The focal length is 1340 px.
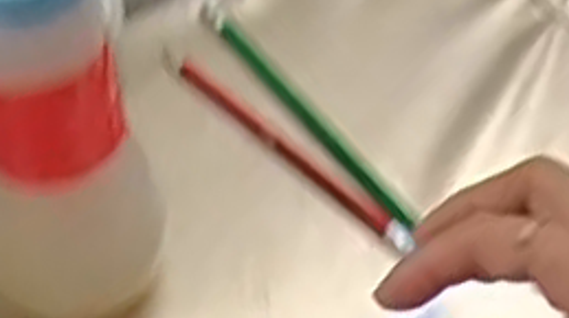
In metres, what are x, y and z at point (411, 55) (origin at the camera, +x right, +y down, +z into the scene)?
(0.057, -0.046, 0.599)

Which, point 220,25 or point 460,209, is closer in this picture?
point 460,209

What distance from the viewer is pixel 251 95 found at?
0.580 meters

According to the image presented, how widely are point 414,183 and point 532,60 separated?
0.094 metres

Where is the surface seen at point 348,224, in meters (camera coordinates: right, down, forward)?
(0.026, 0.026, 0.541)

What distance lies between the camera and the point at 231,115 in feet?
1.888

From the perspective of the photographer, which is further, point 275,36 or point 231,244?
point 275,36

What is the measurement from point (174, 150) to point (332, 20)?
0.101 m

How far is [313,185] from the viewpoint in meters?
0.554

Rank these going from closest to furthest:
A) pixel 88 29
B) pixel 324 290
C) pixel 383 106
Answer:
pixel 88 29 < pixel 324 290 < pixel 383 106

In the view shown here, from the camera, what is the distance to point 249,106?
57.6cm

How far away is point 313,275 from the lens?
52.5 centimetres

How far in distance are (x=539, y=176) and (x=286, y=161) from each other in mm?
164

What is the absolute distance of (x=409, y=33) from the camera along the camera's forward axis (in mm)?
609

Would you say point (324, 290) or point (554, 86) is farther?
point (554, 86)

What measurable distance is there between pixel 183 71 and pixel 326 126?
68 mm

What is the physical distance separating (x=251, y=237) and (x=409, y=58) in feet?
0.390

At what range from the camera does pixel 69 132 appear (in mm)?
439

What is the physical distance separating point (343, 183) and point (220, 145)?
5.5 cm

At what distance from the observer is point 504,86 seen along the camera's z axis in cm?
58.7

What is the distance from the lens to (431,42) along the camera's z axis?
0.603m

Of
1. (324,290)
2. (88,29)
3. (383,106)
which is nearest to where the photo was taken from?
(88,29)

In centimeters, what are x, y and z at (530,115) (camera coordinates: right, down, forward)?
(10.6, -1.9, 57.7)
